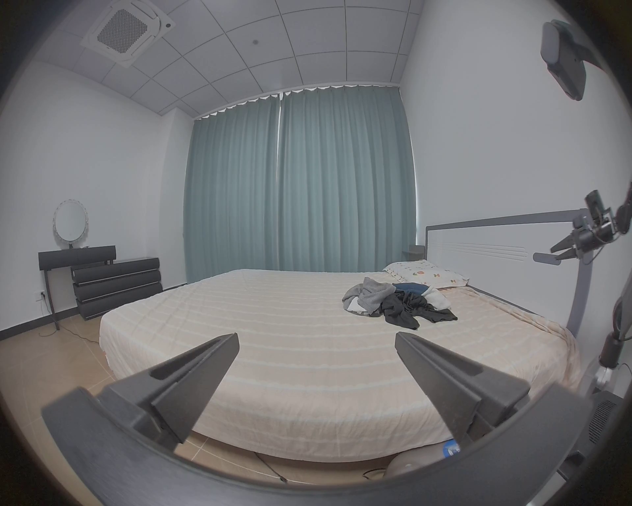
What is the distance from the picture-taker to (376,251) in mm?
1940

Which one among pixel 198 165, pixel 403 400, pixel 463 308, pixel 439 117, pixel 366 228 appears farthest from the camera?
pixel 198 165

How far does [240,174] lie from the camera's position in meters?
2.098

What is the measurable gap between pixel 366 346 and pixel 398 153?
7.103 ft

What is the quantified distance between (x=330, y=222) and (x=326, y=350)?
163.9 cm

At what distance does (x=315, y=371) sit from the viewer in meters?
0.389

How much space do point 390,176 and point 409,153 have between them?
410 millimetres

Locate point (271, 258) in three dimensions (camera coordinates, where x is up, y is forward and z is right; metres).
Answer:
(-0.075, 2.109, -0.542)

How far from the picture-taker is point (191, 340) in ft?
1.540

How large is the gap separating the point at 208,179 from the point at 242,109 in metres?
1.210

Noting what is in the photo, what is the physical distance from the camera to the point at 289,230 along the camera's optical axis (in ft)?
6.758

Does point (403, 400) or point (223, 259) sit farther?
point (223, 259)

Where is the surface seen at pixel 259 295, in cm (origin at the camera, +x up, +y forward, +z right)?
(-25.5, 96.0, -32.5)

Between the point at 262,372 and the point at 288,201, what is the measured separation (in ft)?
6.264

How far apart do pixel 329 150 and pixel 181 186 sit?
231.7 centimetres

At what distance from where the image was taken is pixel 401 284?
84.3cm

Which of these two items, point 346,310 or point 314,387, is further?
point 346,310

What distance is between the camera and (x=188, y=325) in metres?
0.555

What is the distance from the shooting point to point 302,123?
1.908 meters

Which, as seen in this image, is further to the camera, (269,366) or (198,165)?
(198,165)

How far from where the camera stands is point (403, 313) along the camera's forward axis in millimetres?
655

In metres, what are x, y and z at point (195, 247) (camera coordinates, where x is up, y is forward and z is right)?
(0.075, 2.297, -1.838)

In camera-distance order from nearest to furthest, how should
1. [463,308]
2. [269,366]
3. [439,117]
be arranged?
1. [269,366]
2. [463,308]
3. [439,117]
